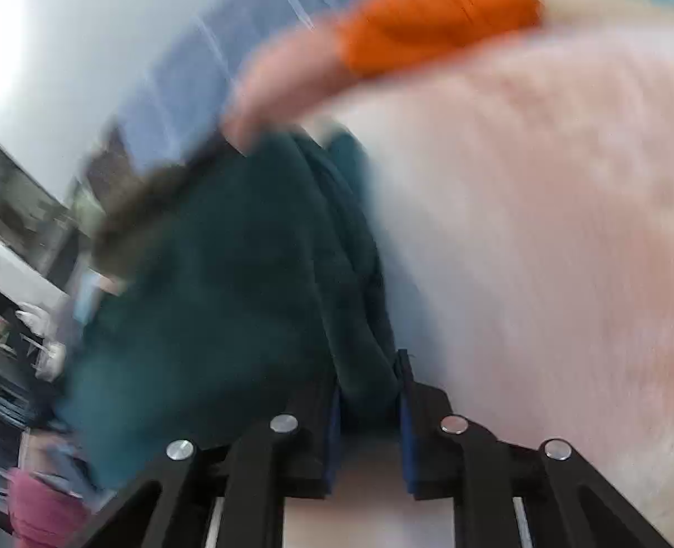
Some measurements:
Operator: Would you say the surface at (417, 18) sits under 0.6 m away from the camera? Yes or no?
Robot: yes
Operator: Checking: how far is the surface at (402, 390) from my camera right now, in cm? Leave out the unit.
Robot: 9.6
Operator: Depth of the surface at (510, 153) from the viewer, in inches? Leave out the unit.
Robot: 6.7
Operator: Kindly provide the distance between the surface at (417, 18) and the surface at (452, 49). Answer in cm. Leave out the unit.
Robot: 4.7
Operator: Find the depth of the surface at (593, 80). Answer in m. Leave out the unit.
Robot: 0.152
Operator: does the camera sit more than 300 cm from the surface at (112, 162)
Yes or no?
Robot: no
